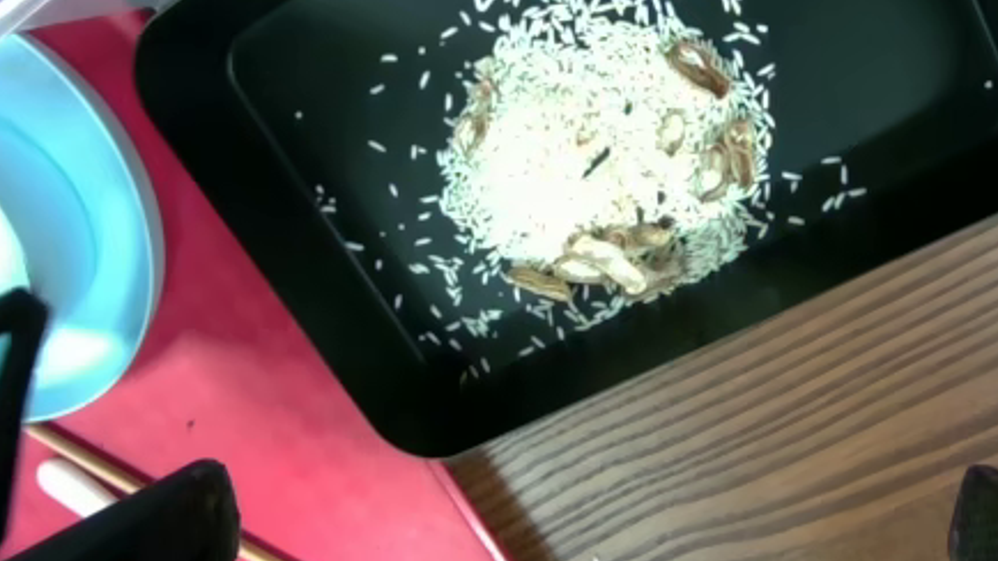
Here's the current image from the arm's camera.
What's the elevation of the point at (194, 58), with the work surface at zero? 0.6 inches
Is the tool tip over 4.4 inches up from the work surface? yep
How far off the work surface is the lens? 10.7 inches
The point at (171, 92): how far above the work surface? 1.1 inches
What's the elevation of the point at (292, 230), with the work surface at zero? 0.7 inches
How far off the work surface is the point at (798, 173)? 0.0 inches
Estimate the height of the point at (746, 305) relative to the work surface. 1.0 inches
